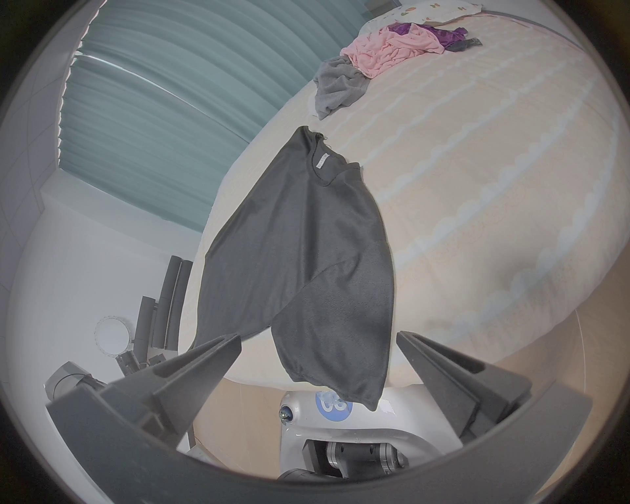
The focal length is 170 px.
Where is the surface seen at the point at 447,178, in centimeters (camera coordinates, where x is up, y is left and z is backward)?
(7.5, -13.6, -13.8)

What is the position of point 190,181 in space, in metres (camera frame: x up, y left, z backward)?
(0.849, 1.492, -1.659)

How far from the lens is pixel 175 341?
1475 mm

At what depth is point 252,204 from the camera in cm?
42.1

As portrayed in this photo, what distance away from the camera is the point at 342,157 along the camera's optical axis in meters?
0.251

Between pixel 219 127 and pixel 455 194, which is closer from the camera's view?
pixel 455 194

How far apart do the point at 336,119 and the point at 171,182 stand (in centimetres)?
226.7

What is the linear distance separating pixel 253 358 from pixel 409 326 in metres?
0.238

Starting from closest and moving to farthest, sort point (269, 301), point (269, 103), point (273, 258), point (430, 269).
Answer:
point (430, 269)
point (269, 301)
point (273, 258)
point (269, 103)

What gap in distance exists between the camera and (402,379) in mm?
119

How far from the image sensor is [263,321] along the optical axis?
0.782 ft

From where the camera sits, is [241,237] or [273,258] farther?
[241,237]

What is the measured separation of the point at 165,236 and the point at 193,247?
44.4cm

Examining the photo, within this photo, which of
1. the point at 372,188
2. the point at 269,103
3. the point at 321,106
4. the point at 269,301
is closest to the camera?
the point at 372,188

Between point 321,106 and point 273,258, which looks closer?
point 273,258

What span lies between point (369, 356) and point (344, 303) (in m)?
0.057

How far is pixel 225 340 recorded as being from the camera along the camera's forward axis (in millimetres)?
78

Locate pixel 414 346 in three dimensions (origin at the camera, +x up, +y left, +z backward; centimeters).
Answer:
(-4.7, -5.0, -7.1)

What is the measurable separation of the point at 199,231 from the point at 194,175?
102.8cm

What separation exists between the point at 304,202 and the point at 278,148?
1.302ft

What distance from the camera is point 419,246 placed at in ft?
0.464

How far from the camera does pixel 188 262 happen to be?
201.1 centimetres

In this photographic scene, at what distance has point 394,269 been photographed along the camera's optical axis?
0.151 m
